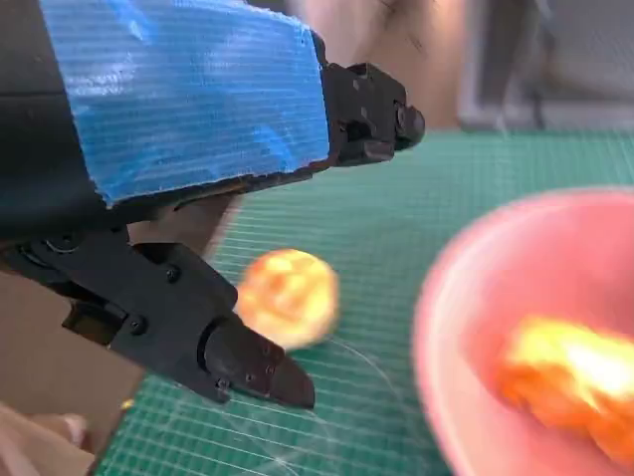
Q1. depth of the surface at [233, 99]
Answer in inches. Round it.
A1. roughly 3 inches

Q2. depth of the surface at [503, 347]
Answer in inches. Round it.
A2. roughly 9 inches

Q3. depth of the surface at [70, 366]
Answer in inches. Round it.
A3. roughly 47 inches

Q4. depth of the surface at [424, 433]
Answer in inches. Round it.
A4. roughly 10 inches

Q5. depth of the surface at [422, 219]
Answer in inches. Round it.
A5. roughly 15 inches

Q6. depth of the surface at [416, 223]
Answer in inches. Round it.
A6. roughly 14 inches

